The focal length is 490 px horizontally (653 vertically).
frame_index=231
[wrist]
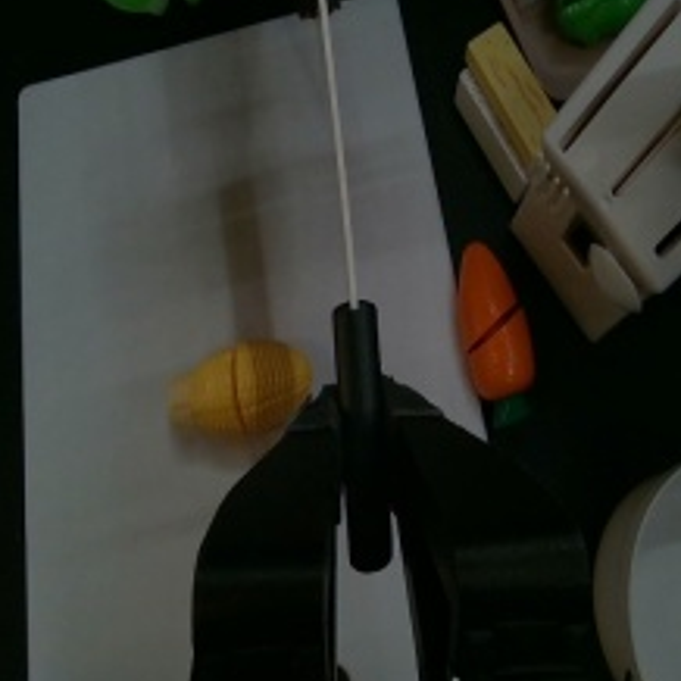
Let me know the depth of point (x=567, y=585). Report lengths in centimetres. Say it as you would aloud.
seven centimetres
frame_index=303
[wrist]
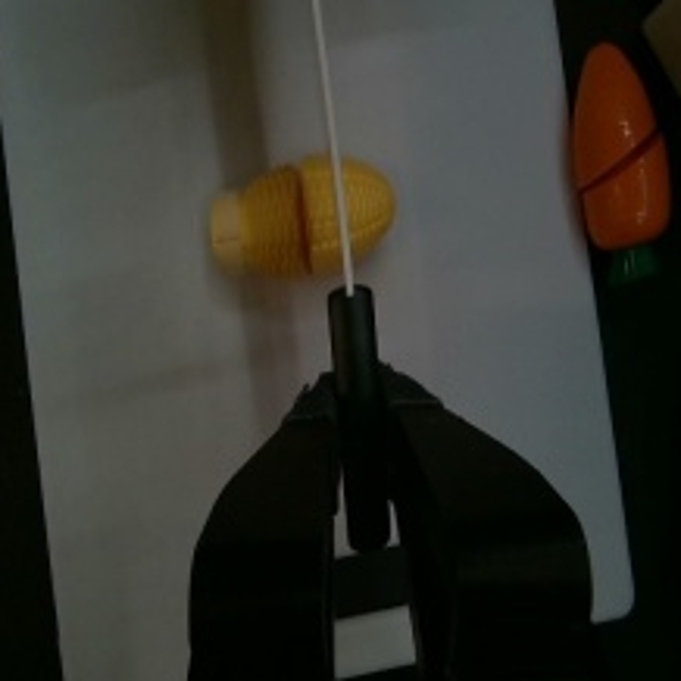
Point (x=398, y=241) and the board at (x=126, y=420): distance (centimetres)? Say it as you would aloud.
fifteen centimetres
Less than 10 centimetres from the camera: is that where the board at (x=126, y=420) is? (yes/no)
no
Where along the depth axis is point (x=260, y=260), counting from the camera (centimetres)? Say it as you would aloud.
twenty-one centimetres
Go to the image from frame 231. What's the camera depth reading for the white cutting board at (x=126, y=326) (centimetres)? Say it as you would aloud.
thirty-one centimetres
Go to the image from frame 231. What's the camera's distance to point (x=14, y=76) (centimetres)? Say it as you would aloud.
thirty-six centimetres
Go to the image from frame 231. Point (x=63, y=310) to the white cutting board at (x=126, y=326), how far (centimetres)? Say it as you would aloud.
four centimetres
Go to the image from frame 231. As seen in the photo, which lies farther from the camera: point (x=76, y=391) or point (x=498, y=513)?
point (x=76, y=391)
